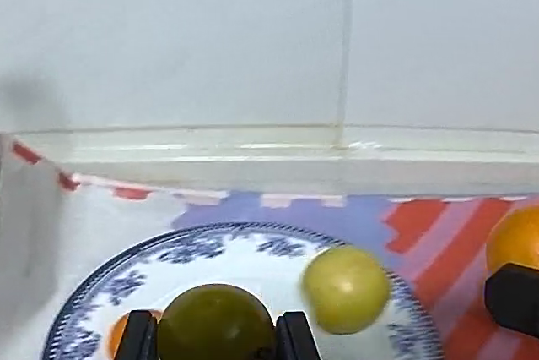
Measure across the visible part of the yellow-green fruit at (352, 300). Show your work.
True size ≈ 4.9 cm
Opposite edges: (321, 253), (370, 326)
Size in pixels = √((370 − 321)² + (326 − 253)²) = 88 px
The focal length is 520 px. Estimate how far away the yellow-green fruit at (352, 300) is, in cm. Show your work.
Distance = focal length × true size ÷ size in pixels = 520 × 4.9 ÷ 88 = 29.0 cm
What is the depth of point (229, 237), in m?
0.352
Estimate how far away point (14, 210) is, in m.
0.298
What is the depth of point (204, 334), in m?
0.109
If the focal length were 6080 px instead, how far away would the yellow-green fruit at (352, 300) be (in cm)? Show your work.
Distance = focal length × true size ÷ size in pixels = 6080 × 4.9 ÷ 88 = 338.5 cm
